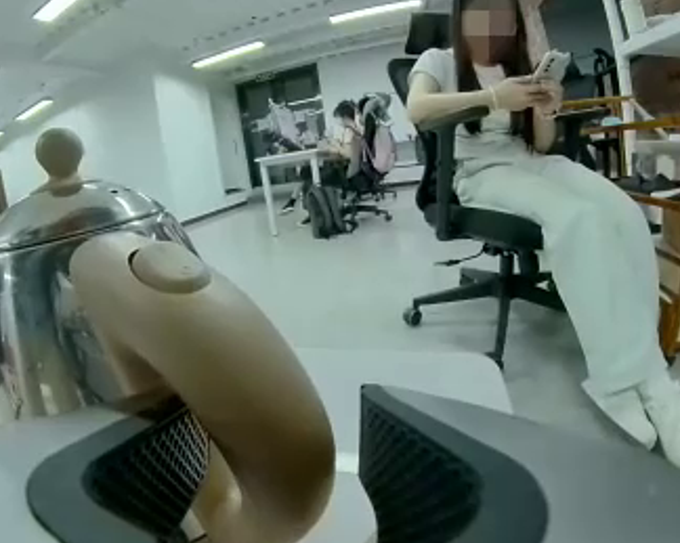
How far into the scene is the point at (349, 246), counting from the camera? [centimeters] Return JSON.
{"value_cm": 225.4}

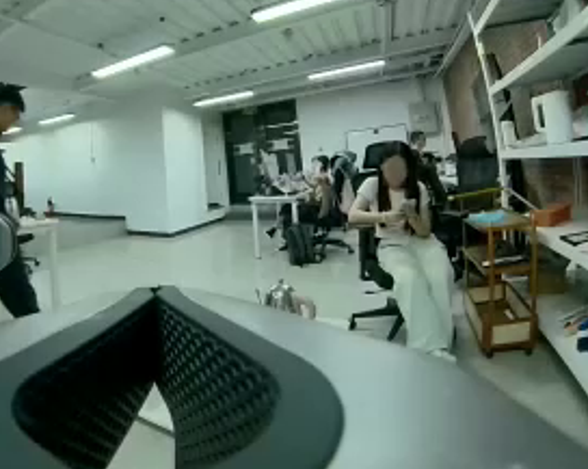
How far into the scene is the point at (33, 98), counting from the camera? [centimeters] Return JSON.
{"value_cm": 402.1}

